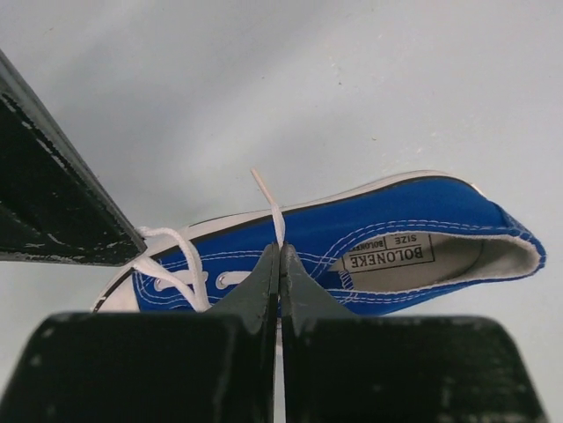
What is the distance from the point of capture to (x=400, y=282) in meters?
0.19

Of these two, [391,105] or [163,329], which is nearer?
[163,329]

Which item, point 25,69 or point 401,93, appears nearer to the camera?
point 401,93

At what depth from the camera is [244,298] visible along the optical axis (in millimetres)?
90

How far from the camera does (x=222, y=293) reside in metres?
0.17

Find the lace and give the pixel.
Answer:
[266,196]

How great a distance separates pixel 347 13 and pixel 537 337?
0.22 metres

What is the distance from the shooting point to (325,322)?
3.4 centimetres

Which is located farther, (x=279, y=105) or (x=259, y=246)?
(x=279, y=105)

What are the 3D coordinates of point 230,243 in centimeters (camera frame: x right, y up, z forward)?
(-2.9, -1.6, 18.9)

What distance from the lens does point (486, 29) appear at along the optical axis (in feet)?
0.60

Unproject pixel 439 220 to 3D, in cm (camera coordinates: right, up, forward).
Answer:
(6.4, -0.3, 14.1)

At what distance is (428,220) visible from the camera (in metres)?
0.14

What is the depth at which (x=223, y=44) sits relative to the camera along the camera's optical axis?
0.21 m

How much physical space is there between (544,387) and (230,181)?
23.0 cm

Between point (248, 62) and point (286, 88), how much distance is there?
29mm

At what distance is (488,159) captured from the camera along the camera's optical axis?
19.3 centimetres

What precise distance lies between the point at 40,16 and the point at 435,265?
29.8 centimetres
